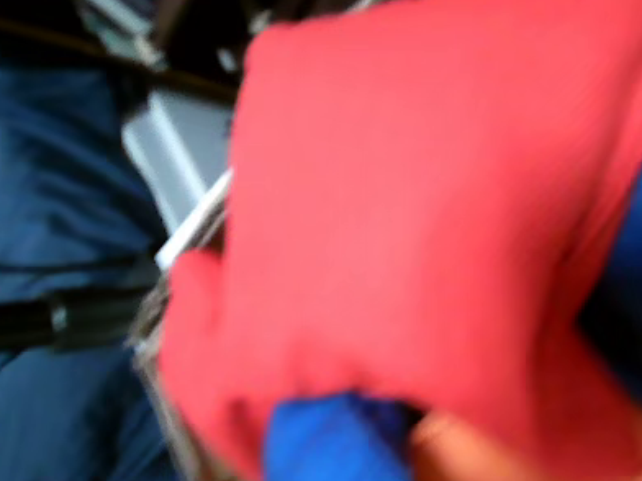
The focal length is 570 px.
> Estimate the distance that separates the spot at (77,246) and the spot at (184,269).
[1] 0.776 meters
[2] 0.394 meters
2
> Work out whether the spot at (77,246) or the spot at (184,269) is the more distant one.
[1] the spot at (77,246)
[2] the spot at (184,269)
1
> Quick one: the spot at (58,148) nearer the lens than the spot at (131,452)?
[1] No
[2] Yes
1
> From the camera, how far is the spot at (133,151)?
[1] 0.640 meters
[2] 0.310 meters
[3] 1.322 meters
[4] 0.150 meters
1
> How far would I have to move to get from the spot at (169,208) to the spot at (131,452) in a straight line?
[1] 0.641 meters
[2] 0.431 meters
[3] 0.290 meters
3
